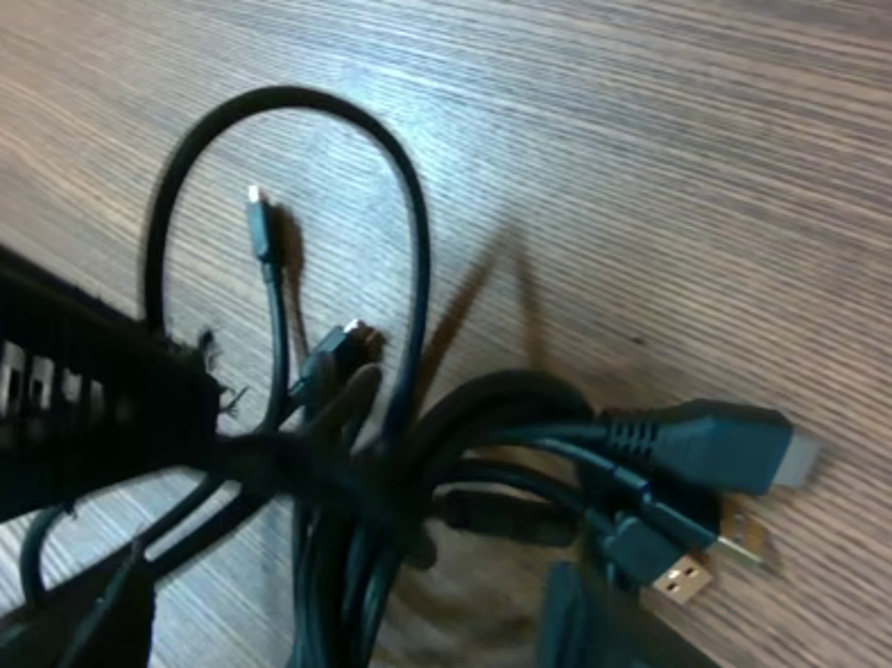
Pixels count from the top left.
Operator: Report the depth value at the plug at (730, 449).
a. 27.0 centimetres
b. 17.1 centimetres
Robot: b. 17.1 centimetres
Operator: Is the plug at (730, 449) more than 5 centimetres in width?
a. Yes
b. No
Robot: b. No
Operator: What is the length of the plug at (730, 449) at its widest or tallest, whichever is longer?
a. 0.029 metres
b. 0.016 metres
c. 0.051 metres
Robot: c. 0.051 metres
